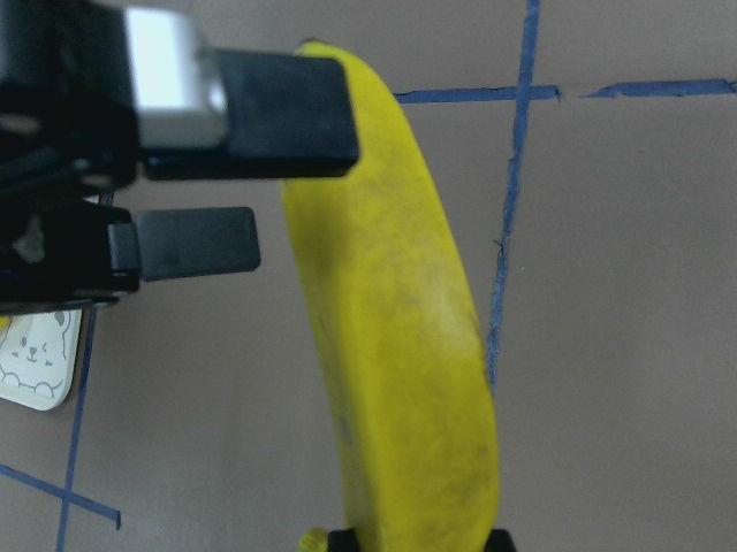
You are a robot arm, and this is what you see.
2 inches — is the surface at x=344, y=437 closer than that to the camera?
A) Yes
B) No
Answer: B) No
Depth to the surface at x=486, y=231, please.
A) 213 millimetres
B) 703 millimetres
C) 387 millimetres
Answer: C) 387 millimetres
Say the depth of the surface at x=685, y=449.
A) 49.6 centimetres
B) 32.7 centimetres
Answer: B) 32.7 centimetres
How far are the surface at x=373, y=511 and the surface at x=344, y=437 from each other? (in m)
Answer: 0.017 metres
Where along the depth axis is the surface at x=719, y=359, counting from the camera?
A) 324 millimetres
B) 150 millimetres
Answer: A) 324 millimetres
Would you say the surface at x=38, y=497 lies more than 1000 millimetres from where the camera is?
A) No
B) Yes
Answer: A) No
